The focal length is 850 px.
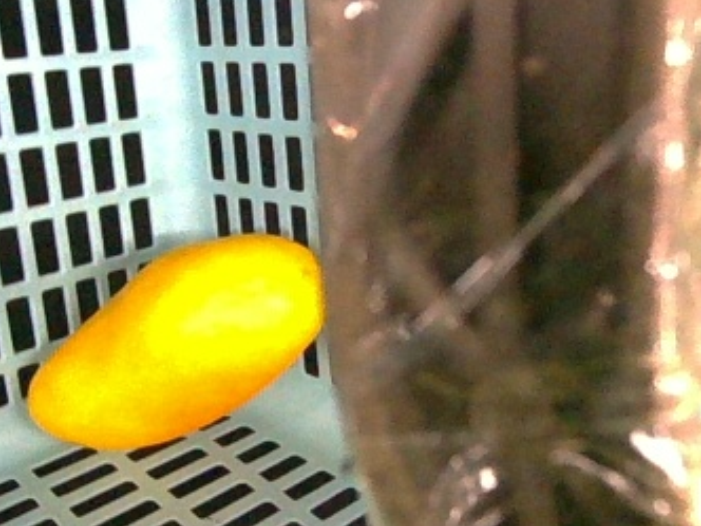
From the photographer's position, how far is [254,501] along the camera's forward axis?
11.62 inches

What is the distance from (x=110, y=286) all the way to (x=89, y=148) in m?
0.06

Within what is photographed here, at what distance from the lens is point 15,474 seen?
1.060 ft

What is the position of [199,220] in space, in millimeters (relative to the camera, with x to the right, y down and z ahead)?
(-63, -18, 363)

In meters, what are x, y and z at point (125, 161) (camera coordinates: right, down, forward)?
(-0.089, -0.041, 0.346)

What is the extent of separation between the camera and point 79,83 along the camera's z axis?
32.7cm

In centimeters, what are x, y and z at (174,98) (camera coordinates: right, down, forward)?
(-7.1, -6.7, 34.6)

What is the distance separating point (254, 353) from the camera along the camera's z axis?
1.000 feet

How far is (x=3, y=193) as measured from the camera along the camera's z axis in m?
0.32

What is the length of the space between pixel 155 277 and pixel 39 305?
2.40 inches

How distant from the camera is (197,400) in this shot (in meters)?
0.31

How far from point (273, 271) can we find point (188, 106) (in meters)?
0.09

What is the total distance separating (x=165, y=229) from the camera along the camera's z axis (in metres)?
0.36

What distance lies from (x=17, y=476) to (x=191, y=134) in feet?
0.47

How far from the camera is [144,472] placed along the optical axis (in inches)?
12.41

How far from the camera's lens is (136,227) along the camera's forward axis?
355 millimetres

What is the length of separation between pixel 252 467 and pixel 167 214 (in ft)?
0.37
